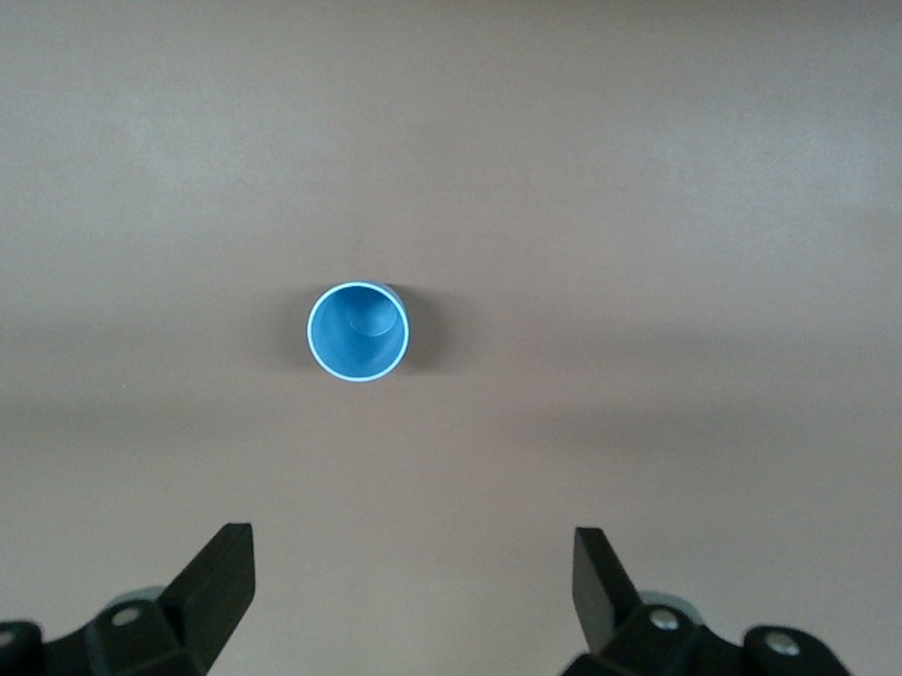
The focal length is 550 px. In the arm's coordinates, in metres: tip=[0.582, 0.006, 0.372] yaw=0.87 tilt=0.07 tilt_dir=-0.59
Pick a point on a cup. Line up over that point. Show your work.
Cup: at (358, 330)
Spot straight below the gripper: (436, 330)
Offset right in the picture ≈ -0.075 m
Offset up in the picture ≈ 0.002 m
Picture right, in the arm's axes = (cos(yaw), sin(yaw)) = (cos(0.87), sin(0.87)) = (0.645, 0.764)
Picture up, in the arm's axes = (-sin(yaw), cos(yaw)) = (-0.764, 0.645)
Move = offset right · picture right + offset up · picture up = -0.075 · (0.645, 0.764) + 0.002 · (-0.764, 0.645) = (-0.050, -0.056) m
New position = tip + move = (0.582, 0.006) + (-0.050, -0.056) = (0.532, -0.050) m
Distance to move = √((-0.050)² + (-0.056)²) = 0.075 m
Lined up to begin with (within 0.02 m)? 0.075 ≥ 0.02, so no
